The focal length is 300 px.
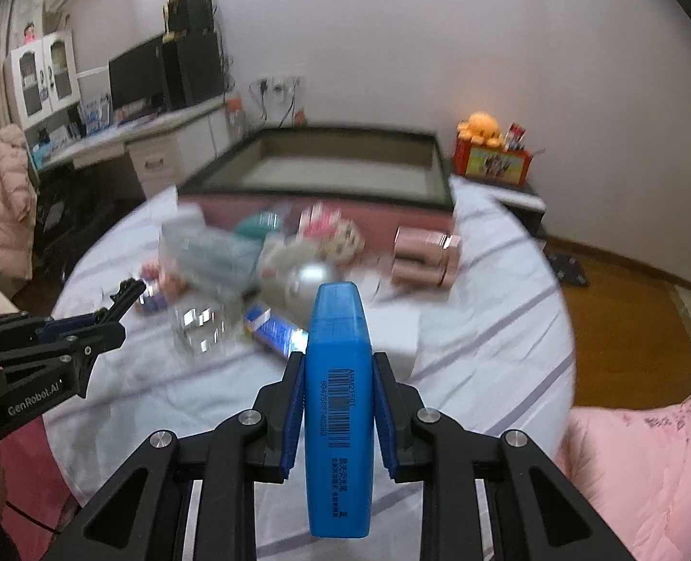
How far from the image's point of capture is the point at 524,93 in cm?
97.9

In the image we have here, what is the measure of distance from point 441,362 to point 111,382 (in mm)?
243

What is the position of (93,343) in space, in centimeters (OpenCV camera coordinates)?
(-15.9, 3.9, 13.3)

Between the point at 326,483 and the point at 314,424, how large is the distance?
22mm

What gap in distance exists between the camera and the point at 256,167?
42.2 cm

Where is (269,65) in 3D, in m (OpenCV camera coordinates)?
(-0.357, -1.044, 1.122)

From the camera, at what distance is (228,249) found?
214 millimetres

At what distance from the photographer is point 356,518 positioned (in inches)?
3.08

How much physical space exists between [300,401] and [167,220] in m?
0.242

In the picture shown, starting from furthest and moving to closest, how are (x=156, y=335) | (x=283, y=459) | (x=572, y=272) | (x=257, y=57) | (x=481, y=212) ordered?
1. (x=572, y=272)
2. (x=257, y=57)
3. (x=481, y=212)
4. (x=156, y=335)
5. (x=283, y=459)

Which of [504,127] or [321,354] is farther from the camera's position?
[504,127]

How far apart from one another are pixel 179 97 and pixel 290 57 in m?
0.543

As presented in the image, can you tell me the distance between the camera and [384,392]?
0.086 meters

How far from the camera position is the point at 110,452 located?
0.125m

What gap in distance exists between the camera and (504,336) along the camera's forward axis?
0.196 meters

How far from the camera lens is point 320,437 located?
0.089 m

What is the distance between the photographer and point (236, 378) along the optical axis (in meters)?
0.177

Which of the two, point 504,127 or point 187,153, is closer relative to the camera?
point 187,153

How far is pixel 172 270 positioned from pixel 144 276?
38 mm

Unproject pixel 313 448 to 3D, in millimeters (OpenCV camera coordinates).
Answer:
(-10, 57, 88)

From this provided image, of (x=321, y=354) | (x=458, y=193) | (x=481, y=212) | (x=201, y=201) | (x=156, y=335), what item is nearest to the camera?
(x=321, y=354)

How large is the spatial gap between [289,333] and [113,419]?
148 millimetres

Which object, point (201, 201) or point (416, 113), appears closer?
point (201, 201)
